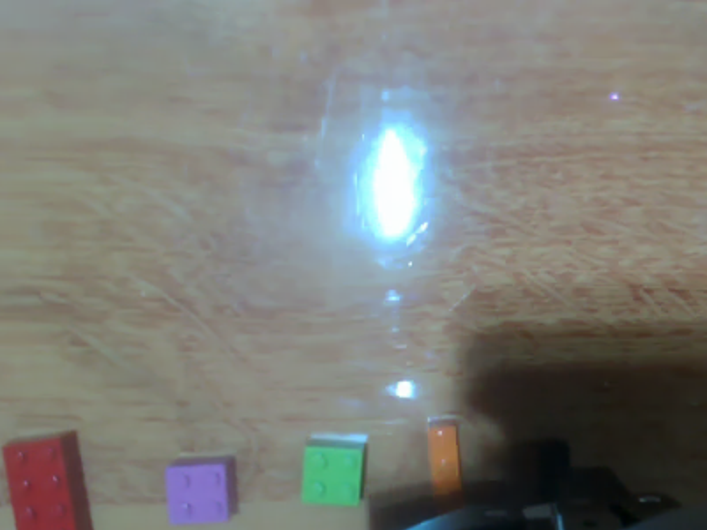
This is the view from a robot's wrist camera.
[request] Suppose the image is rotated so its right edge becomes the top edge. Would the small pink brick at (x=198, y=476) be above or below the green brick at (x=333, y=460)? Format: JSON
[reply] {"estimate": "below"}
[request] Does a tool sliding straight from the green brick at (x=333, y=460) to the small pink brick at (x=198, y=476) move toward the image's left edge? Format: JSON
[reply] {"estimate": "yes"}
